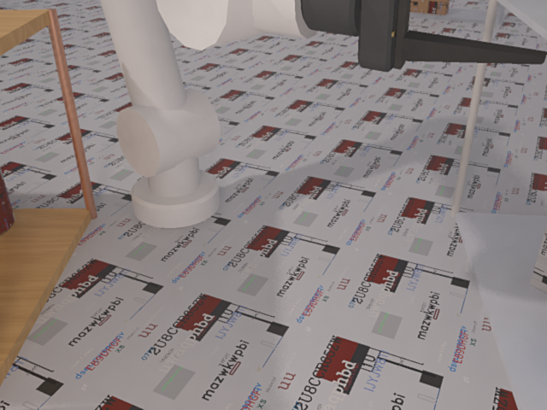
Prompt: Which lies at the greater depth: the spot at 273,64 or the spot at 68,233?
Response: spot at 273,64

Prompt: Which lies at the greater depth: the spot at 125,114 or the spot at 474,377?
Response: spot at 125,114

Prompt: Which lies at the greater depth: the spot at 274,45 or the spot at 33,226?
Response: spot at 274,45

